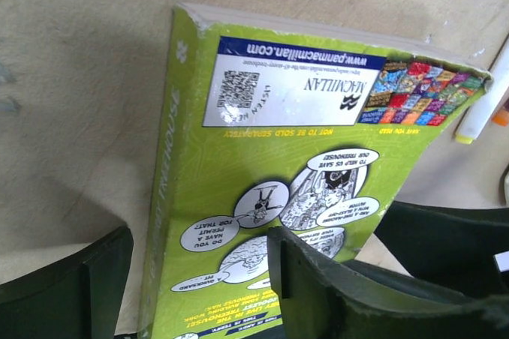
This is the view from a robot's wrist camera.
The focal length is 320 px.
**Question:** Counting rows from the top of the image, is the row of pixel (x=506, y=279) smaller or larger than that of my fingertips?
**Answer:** larger

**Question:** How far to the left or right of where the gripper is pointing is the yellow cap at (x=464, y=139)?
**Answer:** right: 7.3 in

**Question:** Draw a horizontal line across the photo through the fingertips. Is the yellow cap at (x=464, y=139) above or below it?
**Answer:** above

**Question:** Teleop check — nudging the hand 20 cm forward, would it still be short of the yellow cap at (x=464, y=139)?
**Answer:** no

